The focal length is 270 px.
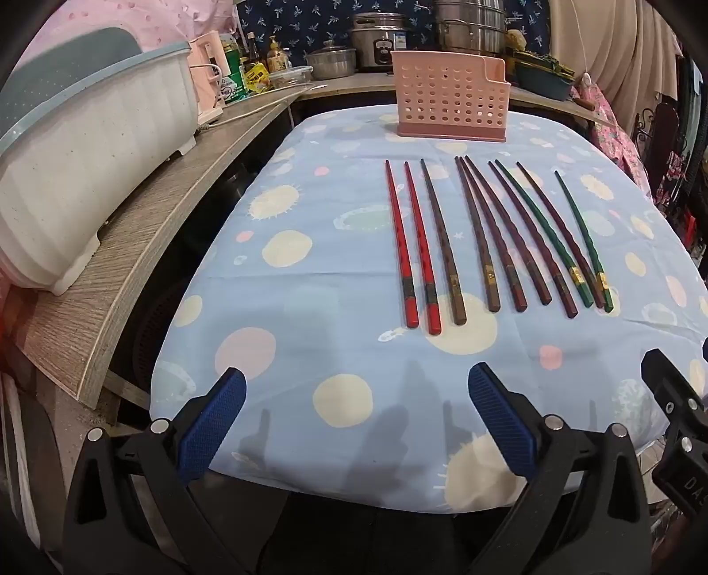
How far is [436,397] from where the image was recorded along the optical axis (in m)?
0.15

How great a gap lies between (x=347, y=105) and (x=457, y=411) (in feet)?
2.55

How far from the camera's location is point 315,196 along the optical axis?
0.30 m

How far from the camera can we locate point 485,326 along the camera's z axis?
0.559ft

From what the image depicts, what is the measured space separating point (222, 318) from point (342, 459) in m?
0.14

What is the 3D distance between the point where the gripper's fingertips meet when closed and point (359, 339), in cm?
4.7

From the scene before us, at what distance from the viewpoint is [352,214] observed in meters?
0.26

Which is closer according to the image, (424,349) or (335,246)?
(424,349)

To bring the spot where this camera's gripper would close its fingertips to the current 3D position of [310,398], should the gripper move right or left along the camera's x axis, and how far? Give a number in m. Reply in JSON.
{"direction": "left", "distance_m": 0.027}

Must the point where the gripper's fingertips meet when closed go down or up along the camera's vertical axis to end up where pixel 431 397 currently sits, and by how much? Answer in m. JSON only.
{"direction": "down", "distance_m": 0.030}

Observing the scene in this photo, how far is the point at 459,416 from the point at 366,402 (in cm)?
5.6

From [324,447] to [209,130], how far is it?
55.3cm

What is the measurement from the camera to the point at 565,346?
147mm

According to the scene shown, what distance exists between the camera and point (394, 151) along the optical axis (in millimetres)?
349

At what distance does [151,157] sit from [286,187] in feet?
0.65

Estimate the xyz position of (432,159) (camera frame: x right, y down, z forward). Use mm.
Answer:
(103, -168, 322)

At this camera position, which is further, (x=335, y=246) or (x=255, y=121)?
(x=255, y=121)

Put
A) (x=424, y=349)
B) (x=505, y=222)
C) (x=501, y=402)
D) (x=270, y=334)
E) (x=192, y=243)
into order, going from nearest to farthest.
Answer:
(x=501, y=402) < (x=424, y=349) < (x=270, y=334) < (x=505, y=222) < (x=192, y=243)

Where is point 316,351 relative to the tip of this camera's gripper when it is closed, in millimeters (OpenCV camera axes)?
(-25, 8, 45)

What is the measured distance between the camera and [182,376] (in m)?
0.17

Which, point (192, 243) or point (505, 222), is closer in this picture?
point (505, 222)

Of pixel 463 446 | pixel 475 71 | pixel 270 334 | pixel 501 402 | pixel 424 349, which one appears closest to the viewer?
pixel 501 402

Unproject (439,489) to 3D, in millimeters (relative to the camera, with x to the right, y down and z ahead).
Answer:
(46, 110, 112)

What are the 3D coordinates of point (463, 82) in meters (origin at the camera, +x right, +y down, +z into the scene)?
(0.160, -0.302, 0.296)

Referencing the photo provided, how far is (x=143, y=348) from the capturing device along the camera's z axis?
42.5 cm

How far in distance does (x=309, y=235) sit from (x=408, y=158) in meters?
0.19

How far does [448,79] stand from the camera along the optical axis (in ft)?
0.97
